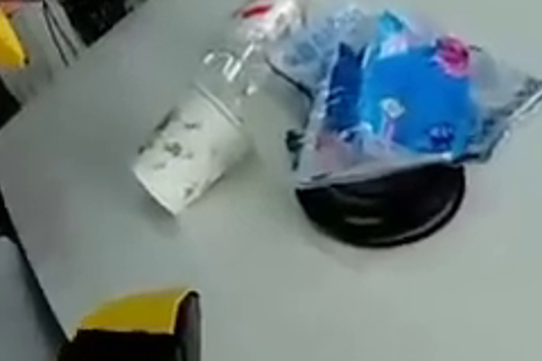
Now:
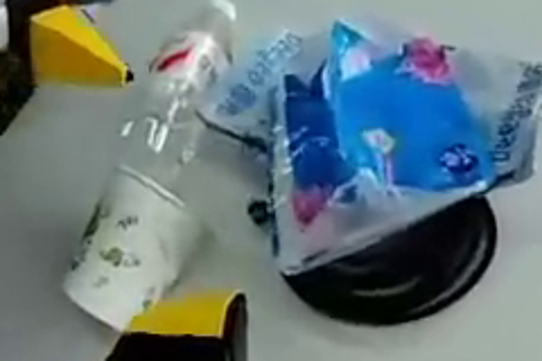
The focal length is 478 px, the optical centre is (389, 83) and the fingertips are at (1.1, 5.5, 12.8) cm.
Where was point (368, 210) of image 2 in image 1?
[363, 153]
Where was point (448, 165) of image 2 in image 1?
[431, 136]
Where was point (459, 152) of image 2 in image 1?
[443, 128]
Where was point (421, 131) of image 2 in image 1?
[424, 108]
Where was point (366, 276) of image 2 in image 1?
[358, 207]
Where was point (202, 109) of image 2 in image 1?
[271, 56]
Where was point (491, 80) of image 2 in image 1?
[497, 82]
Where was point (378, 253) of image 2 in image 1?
[367, 190]
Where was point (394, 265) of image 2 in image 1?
[377, 201]
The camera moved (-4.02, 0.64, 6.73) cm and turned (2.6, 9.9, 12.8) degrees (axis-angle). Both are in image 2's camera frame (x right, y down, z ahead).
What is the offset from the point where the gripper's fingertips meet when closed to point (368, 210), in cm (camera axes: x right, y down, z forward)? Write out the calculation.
Same point in image 1: (363, 153)
Lens distortion: small
Corrected for the turn = (363, 153) rotated by (-2.6, -9.9, -12.8) degrees = (298, 191)
Shift in x = 298 - 368 = -70 px
Pixels from centre = 298 - 389 = -91 px
Depth = (focal length · move right - pixels from centre · move ahead) / shift = (478 · (-4.02) - (-91) · 6.73) / (-70) = (-1921.56 - (-612.43)) / (-70) = -1309.13 / (-70) = 18.7 cm
Right of the camera = (x - centre x) · depth / focal length = (368 - 389) · 18.7 / 478 = -0.8 cm
Down from the camera = (y - centre y) · depth / focal length = (210 - 83) · 18.7 / 478 = 5.0 cm
From the fingertips = (right, down, depth) - fingertips = (-0.8, 5.0, 18.7) - (1.1, 5.5, 12.8) = (-1.9, -0.5, 5.9) cm
Between the fingers? no
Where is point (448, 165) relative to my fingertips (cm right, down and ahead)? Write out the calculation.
Same point in image 1: (431, 136)
Lens distortion: small
Corrected for the turn = (431, 136) rotated by (-2.6, -9.9, -12.8) degrees = (362, 156)
Shift in x = 362 - 448 = -86 px
Pixels from centre = 362 - 389 = -27 px
Depth = (focal length · move right - pixels from centre · move ahead) / shift = (478 · (-4.02) - (-27) · 6.73) / (-86) = (-1921.56 - (-181.71)) / (-86) = -1739.85 / (-86) = 20.2 cm
Right of the camera = (x - centre x) · depth / focal length = (448 - 389) · 20.2 / 478 = 2.5 cm
Down from the camera = (y - centre y) · depth / focal length = (165 - 83) · 20.2 / 478 = 3.5 cm
From the fingertips = (right, down, depth) - fingertips = (2.5, 3.5, 20.2) - (1.1, 5.5, 12.8) = (1.4, -2.0, 7.4) cm
Between the fingers? no
